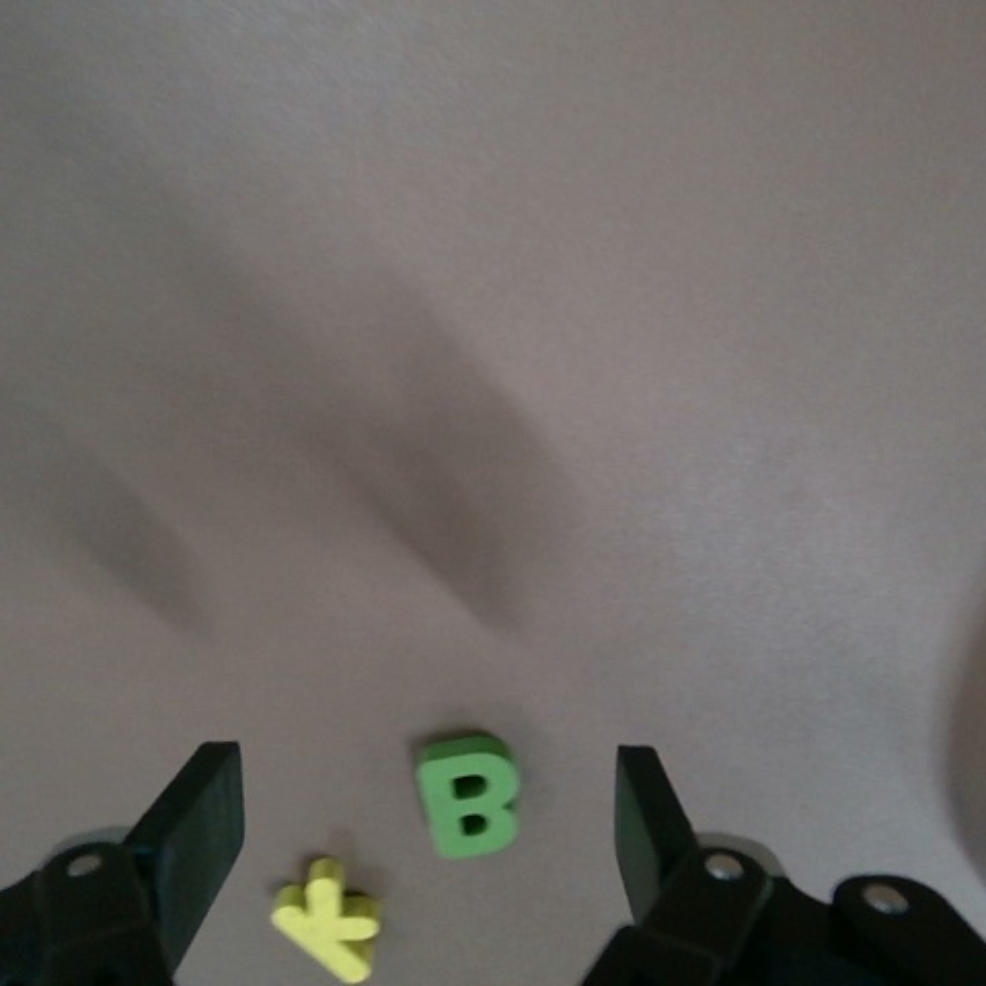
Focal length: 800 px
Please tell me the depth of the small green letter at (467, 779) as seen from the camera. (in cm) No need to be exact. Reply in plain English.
Measured from the camera, the small green letter at (467, 779) is 21 cm away.
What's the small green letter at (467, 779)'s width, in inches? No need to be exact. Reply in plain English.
The real width of the small green letter at (467, 779) is roughly 1 in.
